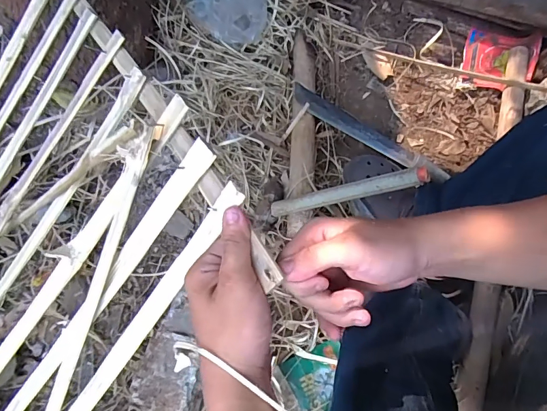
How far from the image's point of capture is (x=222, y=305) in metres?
0.26

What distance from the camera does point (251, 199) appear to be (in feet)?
2.30

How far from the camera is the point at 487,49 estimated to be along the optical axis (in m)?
0.81

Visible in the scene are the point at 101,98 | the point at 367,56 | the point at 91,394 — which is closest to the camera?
the point at 91,394

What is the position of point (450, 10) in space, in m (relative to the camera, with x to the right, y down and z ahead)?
(0.385, -0.425, 0.827)

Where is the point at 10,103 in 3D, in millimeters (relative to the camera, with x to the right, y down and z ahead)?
(-343, -134, 527)

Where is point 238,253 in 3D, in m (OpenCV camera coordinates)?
(-0.023, 0.032, 0.269)

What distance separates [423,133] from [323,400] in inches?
20.86

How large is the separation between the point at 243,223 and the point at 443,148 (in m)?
0.62

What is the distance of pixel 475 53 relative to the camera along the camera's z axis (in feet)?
2.65

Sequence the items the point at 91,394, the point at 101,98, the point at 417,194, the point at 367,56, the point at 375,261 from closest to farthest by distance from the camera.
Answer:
the point at 375,261 < the point at 91,394 < the point at 417,194 < the point at 101,98 < the point at 367,56

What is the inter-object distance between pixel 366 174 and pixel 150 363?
428 millimetres

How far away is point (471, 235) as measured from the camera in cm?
28.0

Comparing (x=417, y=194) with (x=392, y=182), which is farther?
(x=417, y=194)

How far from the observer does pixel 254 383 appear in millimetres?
241

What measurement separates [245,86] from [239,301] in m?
0.59

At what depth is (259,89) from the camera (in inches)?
29.83

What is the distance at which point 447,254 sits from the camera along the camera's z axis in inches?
10.97

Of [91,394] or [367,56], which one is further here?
[367,56]

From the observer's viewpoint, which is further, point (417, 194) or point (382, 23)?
point (382, 23)

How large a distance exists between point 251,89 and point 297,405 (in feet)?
1.78

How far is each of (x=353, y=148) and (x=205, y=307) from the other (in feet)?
1.81

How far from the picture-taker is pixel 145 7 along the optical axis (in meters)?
0.80
